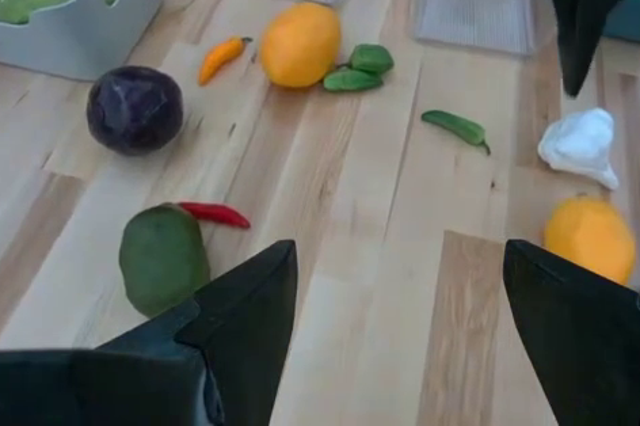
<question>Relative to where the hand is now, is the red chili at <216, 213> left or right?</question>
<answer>Left.</answer>
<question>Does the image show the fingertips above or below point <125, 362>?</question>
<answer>Above.</answer>
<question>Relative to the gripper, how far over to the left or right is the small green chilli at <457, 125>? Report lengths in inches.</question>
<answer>2.7 in right.</answer>
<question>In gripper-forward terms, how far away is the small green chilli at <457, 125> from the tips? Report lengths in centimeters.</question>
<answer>26.6 cm.</answer>
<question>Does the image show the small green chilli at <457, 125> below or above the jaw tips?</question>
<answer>Above.</answer>
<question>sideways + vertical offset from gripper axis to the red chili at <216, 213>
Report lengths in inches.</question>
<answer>4.5 in left, 2.7 in down.</answer>
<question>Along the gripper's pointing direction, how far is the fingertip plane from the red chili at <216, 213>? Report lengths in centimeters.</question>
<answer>18.9 cm.</answer>
